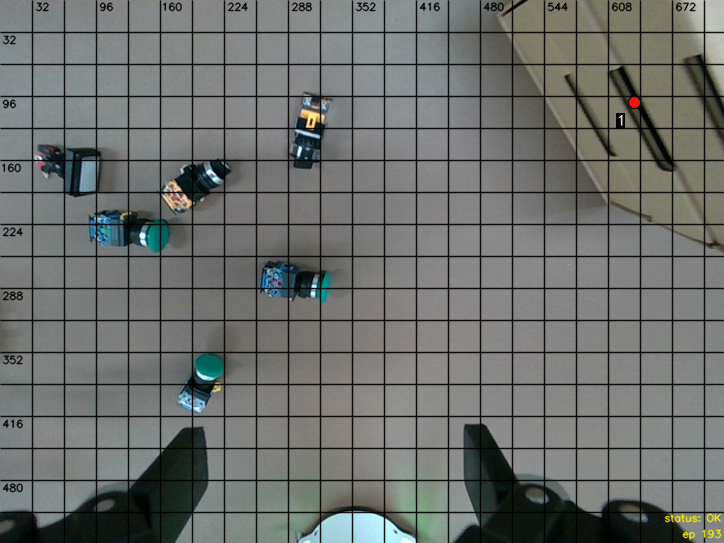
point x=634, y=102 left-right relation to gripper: Right
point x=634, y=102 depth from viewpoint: 12in
